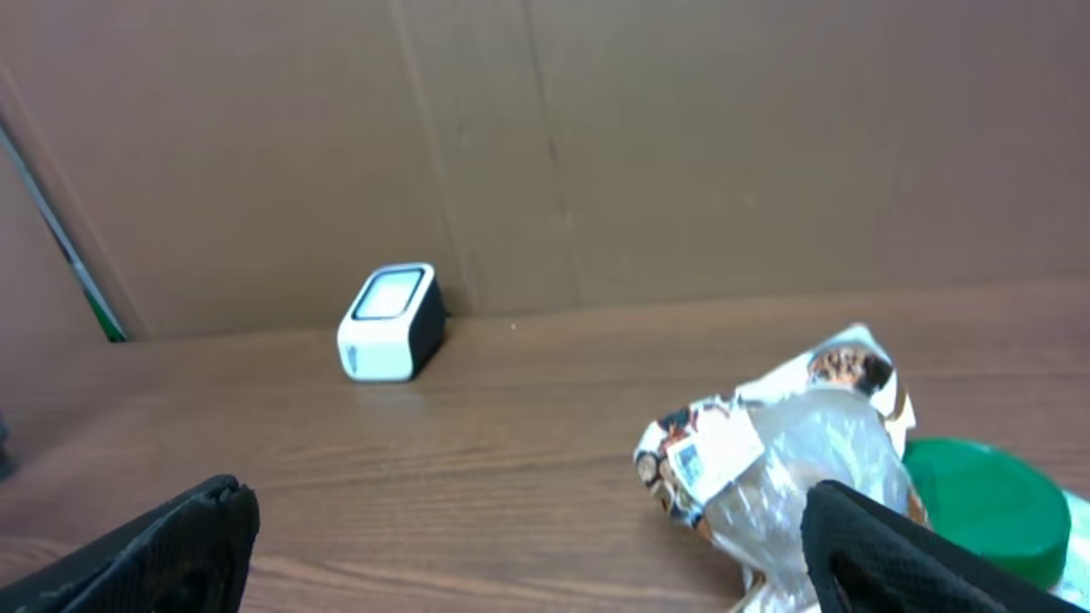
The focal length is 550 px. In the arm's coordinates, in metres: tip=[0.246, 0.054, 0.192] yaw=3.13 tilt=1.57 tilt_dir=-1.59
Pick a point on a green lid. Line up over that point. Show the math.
Green lid: pixel (988, 501)
Where the gripper would land: below the image
Error right in the image ≈ 0.160 m
Error up in the image ≈ 0.097 m
Image right, in the arm's axes = (cos(yaw), sin(yaw)) = (cos(3.13), sin(3.13)) = (-1.000, 0.012)
Image up, in the arm's axes = (-sin(yaw), cos(yaw)) = (-0.012, -1.000)
Move = error right × image right + error up × image up = 0.160 × (-1.000, 0.012) + 0.097 × (-0.012, -1.000) = (-0.161, -0.095) m
Target = tip + move = (0.246, 0.054) + (-0.161, -0.095) = (0.085, -0.041) m
Length of the move = √((-0.161)² + (-0.095)²) = 0.187 m
Lined up before moving (within 0.02 m)? 0.187 ≥ 0.02, so no
